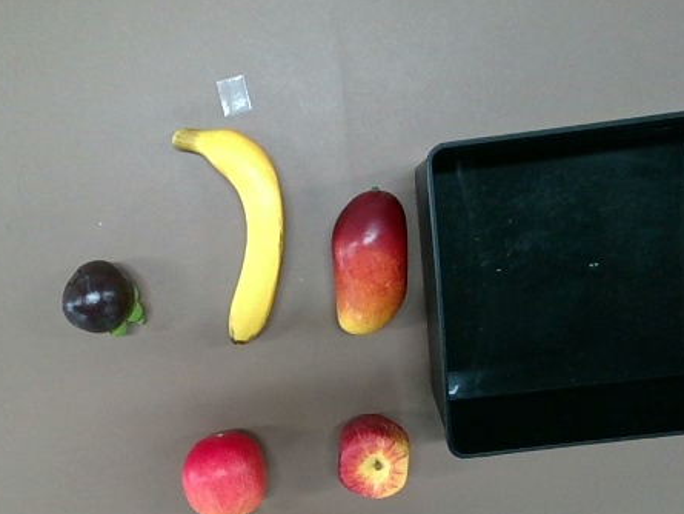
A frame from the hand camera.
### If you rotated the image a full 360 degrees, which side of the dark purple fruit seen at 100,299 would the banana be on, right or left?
Right

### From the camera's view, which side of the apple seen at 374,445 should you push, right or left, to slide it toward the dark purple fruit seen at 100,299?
Right

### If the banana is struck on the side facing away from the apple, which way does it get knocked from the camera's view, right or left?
Right

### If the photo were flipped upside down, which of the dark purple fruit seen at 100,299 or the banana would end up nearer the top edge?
The dark purple fruit

